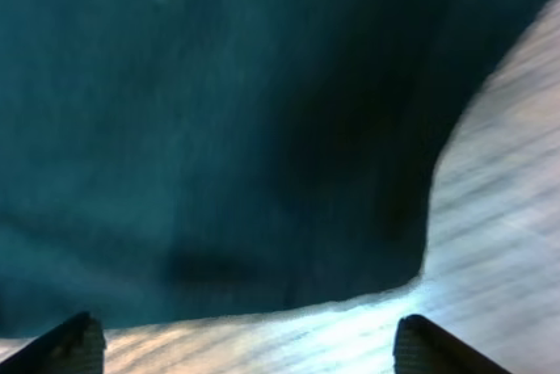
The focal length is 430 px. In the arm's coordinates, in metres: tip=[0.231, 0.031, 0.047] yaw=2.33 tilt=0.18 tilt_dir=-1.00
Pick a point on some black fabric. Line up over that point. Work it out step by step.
Black fabric: at (142, 122)
Spot straight below the gripper: (277, 218)
Error right in the picture ≈ -0.048 m
Error up in the picture ≈ 0.031 m
Picture right, in the arm's axes = (cos(yaw), sin(yaw)) = (cos(2.33), sin(2.33)) = (-0.688, 0.725)
Picture up, in the arm's axes = (-sin(yaw), cos(yaw)) = (-0.725, -0.688)
Move = error right × picture right + error up × picture up = -0.048 × (-0.688, 0.725) + 0.031 × (-0.725, -0.688) = (0.011, -0.056) m
New position = tip + move = (0.231, 0.031) + (0.011, -0.056) = (0.242, -0.025) m
Length of the move = √(0.011² + (-0.056)²) = 0.057 m
Lined up already (within 0.02 m)? 0.057 ≥ 0.02, so no
